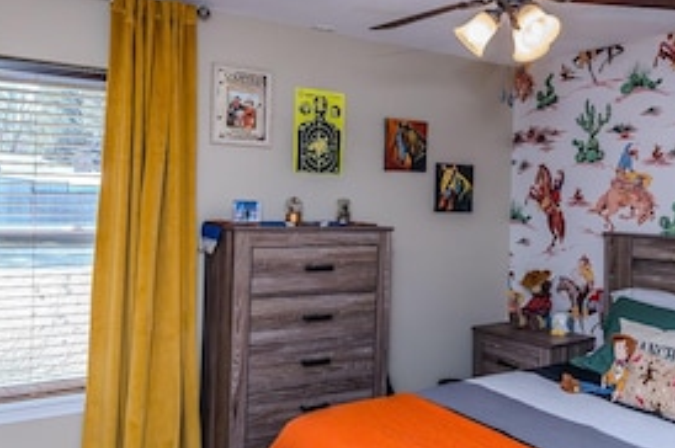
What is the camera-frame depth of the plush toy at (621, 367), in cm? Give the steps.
Edges: (628, 334), (612, 392)
Actual size across the line of sight: about 25.4 cm
Apparent size = sqrt((628 - 612)^2 + (392 - 334)^2) = 60 px
Focal length: about 690 px
Depth = focal length * actual size / apparent size = 690 * 25.4 / 60 = 292.1 cm
